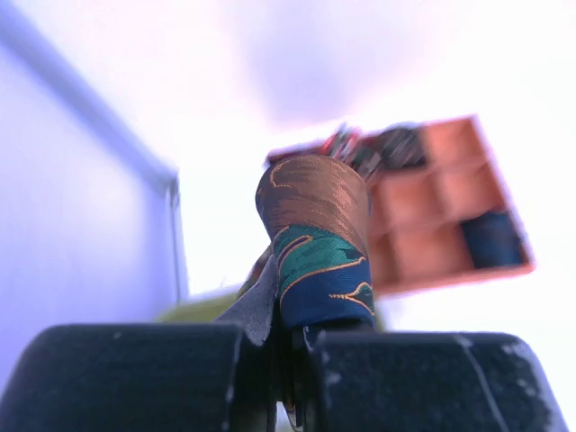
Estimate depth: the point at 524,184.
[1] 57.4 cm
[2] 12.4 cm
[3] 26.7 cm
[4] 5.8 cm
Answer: 1
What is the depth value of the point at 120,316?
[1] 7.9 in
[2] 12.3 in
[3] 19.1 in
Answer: 3
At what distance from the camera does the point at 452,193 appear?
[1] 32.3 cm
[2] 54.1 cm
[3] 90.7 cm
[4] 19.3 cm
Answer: 2
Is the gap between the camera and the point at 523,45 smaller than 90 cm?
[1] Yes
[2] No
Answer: 1
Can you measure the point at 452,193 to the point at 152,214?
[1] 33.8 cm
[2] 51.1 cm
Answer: 2
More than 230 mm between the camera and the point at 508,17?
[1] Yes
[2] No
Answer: 1
